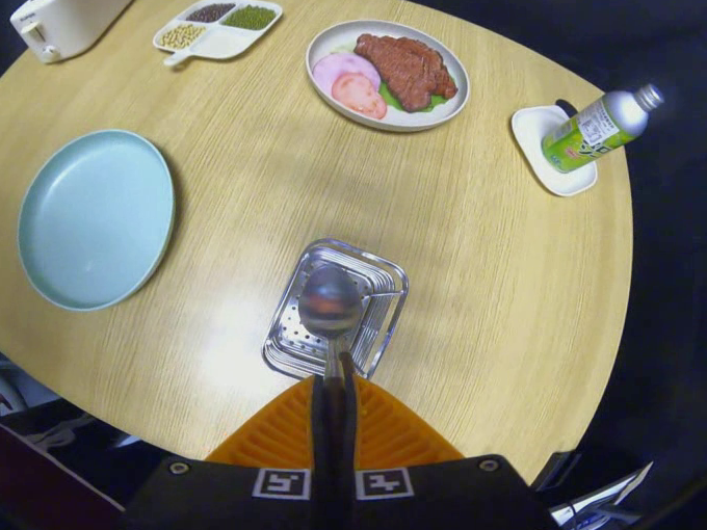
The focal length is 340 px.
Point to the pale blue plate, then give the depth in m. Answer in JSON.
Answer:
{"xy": [96, 218], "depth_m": 0.275}

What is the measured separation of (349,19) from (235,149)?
28.9 centimetres

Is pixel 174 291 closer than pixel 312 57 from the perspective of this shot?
Yes

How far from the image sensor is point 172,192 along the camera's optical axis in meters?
0.266

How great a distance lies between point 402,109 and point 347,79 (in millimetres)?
73

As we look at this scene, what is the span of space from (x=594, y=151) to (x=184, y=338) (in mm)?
477

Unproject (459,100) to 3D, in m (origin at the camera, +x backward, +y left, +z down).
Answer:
(-0.335, -0.125, -0.214)

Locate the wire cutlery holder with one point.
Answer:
[297, 343]

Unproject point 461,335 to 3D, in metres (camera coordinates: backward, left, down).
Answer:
(-0.321, -0.107, 0.081)

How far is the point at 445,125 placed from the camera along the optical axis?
349 millimetres

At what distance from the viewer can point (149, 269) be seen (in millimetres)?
258

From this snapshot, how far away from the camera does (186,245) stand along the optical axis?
0.295 m

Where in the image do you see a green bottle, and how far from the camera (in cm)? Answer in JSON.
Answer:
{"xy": [601, 129], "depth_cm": 25.6}

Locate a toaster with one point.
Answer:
(72, 7)

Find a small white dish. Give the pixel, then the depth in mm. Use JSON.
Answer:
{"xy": [570, 184], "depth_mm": 357}

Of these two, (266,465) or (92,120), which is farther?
(92,120)

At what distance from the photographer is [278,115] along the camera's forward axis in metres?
0.324

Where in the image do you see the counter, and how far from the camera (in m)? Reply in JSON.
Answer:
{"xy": [494, 290], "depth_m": 0.332}

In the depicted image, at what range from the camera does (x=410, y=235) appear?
326mm

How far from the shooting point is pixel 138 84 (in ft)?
0.994

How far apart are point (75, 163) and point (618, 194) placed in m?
0.706

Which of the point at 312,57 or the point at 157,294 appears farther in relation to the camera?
the point at 312,57

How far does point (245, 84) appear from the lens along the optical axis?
1.062 feet
